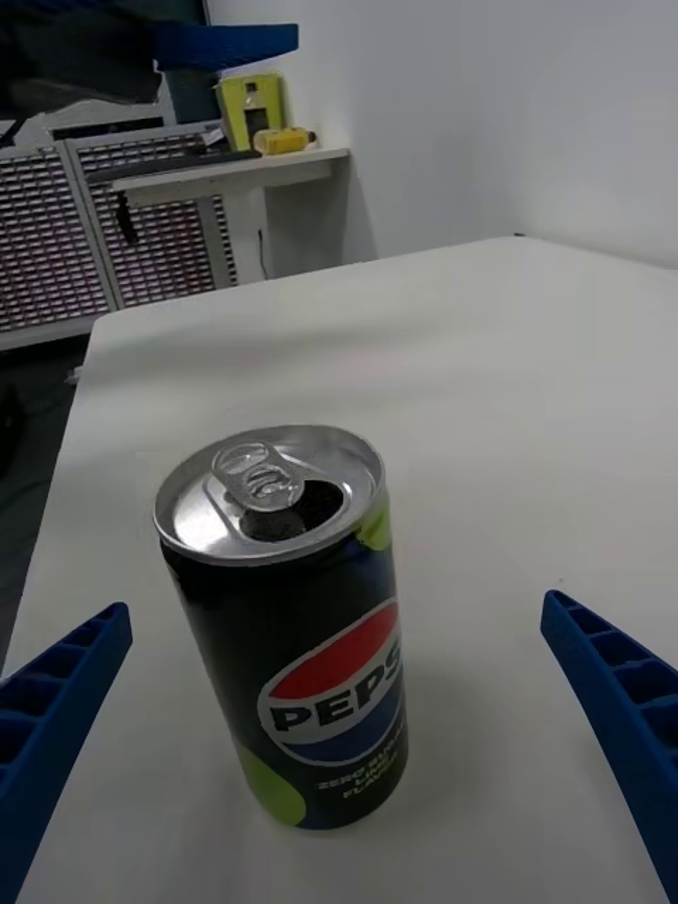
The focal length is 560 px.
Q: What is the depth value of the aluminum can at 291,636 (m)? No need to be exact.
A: 0.11 metres, roughly.
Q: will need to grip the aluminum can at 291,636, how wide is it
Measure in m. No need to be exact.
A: Around 0.05 metres across.
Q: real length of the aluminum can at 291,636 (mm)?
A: Approximately 112 millimetres.
